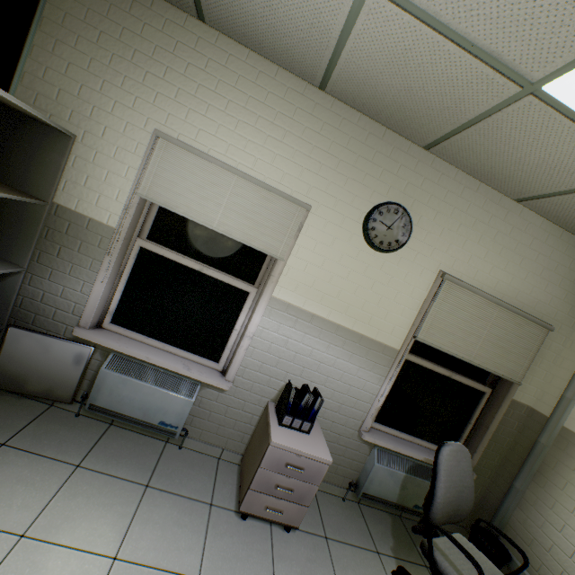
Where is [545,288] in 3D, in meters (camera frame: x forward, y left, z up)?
(2.83, -2.54, -0.01)

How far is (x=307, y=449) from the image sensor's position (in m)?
2.19

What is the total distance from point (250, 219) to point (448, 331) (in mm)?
2104

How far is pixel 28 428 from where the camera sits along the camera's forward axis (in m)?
2.16

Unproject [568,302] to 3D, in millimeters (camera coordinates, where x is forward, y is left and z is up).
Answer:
(2881, -2813, -149)

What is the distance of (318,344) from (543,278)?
2.30m

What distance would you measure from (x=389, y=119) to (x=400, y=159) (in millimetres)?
350

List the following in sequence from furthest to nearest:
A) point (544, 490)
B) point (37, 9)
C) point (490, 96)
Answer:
point (544, 490) → point (37, 9) → point (490, 96)

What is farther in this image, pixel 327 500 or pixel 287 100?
pixel 327 500

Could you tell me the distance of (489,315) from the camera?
2.74 m

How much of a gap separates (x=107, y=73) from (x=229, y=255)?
1.61 meters

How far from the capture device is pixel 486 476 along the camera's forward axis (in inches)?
121

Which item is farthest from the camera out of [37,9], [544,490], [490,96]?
[544,490]

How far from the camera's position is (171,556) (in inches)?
69.5

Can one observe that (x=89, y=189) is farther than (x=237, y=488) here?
No

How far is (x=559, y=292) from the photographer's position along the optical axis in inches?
112

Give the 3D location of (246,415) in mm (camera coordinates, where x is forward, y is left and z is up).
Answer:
(2672, 380, -1190)

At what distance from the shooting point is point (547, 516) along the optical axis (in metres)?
2.54

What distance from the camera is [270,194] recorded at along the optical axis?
2.35 metres

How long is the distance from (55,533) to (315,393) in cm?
186

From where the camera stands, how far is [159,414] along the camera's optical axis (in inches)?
96.1

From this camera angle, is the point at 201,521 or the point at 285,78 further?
the point at 285,78

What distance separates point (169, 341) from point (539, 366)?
145 inches
